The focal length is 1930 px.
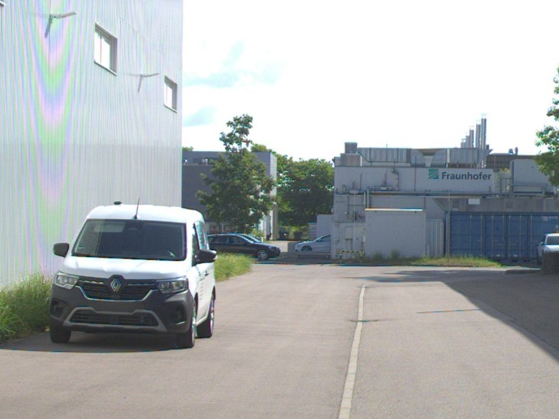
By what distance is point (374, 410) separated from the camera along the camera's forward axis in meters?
17.2

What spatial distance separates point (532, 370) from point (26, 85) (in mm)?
18826

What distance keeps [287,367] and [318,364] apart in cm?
66

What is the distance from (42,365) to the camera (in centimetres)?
2050

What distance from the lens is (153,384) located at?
18971 millimetres

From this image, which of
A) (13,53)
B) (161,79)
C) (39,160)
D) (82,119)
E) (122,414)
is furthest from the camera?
(161,79)

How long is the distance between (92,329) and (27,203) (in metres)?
13.8

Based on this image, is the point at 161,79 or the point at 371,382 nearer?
the point at 371,382

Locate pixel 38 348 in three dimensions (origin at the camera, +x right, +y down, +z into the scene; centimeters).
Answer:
(-288, 165, 2326)

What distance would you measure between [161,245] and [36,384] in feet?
25.7

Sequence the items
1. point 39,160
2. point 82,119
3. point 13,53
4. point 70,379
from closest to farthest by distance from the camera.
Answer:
point 70,379 → point 13,53 → point 39,160 → point 82,119

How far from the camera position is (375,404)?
58.2ft

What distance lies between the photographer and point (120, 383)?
61.6 ft

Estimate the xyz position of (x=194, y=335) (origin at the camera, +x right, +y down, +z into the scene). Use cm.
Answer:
(-107, 157, 2435)

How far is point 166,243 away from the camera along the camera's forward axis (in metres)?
26.2

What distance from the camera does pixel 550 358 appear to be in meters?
22.8

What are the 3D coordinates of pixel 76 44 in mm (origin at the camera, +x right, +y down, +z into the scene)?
(-4502, -3632, 43385)

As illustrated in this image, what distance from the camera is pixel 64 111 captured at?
41911 mm

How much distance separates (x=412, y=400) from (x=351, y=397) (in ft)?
2.42

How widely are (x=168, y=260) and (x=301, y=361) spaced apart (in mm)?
2659

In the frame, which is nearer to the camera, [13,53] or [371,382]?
[371,382]

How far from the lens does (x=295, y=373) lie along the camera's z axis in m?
21.0

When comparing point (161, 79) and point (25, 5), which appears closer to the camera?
point (25, 5)
